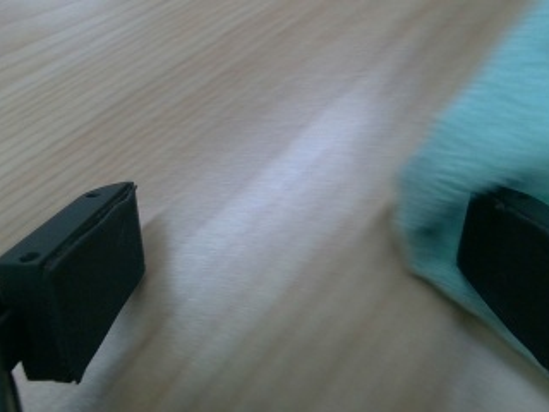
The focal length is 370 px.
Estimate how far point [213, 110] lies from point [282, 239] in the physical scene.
47 millimeters.
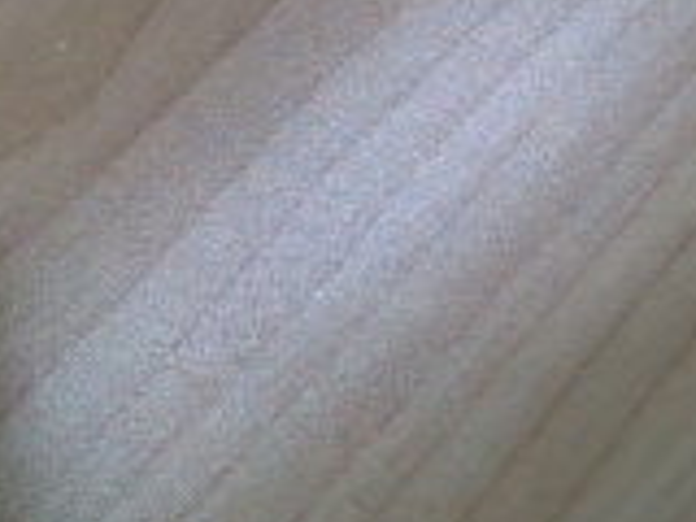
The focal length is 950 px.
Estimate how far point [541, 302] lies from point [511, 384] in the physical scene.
9 millimeters.
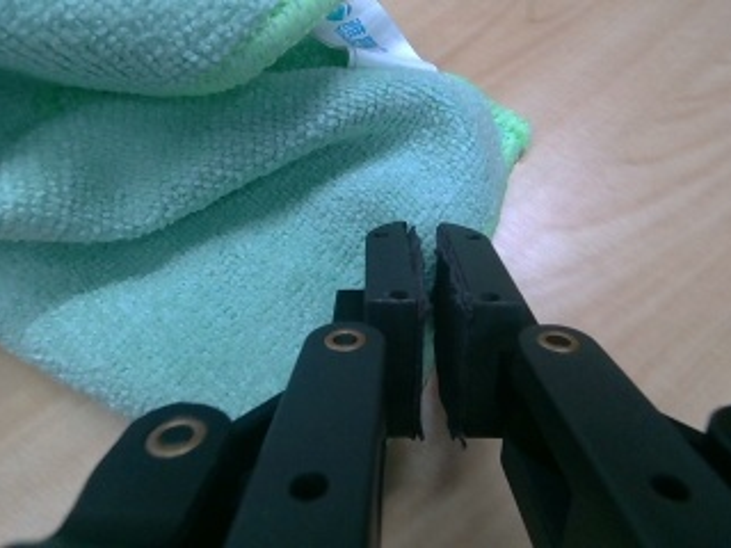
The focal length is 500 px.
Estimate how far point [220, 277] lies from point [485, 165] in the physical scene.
61 millimeters.
